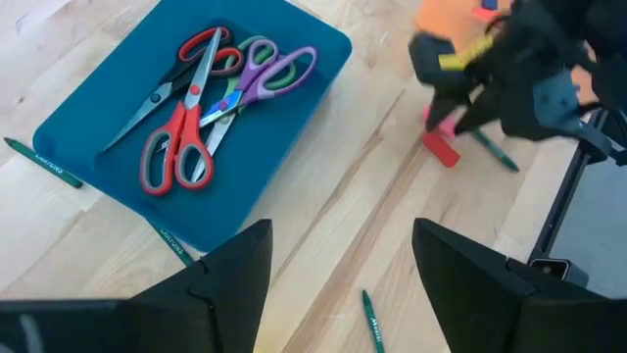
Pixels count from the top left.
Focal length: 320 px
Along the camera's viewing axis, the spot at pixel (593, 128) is 42 cm out.
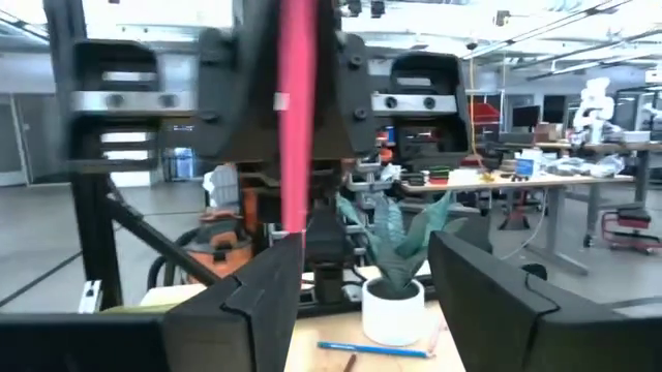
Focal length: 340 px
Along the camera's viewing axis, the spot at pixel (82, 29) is 45 cm out.
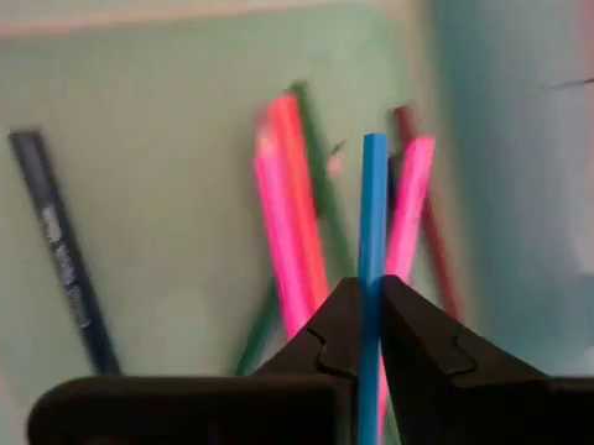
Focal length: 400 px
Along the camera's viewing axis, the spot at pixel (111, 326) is 13 cm out.
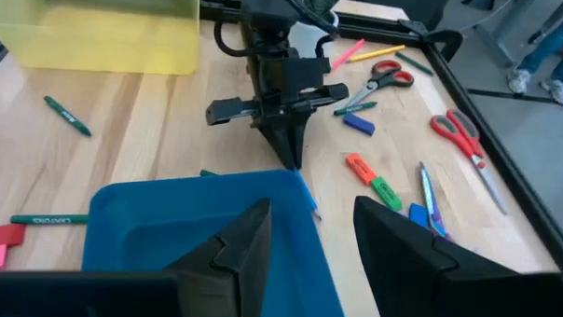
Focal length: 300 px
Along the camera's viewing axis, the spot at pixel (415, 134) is 47 cm out.
